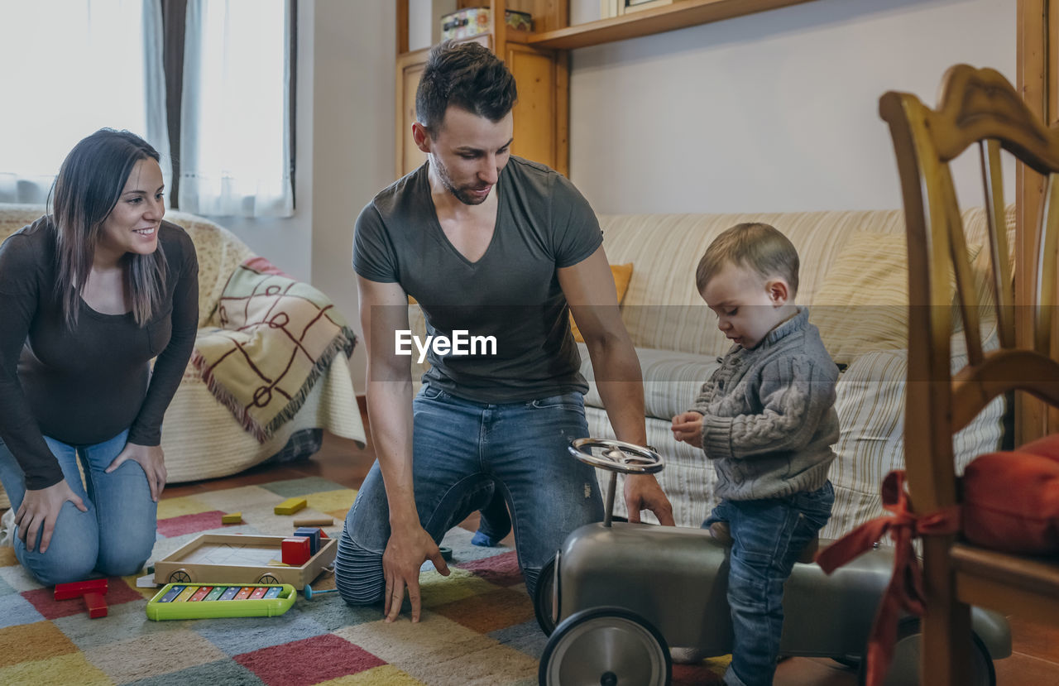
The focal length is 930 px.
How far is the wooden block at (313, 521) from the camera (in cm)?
233.2
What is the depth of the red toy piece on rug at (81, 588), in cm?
182.1
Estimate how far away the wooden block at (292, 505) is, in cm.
248.0
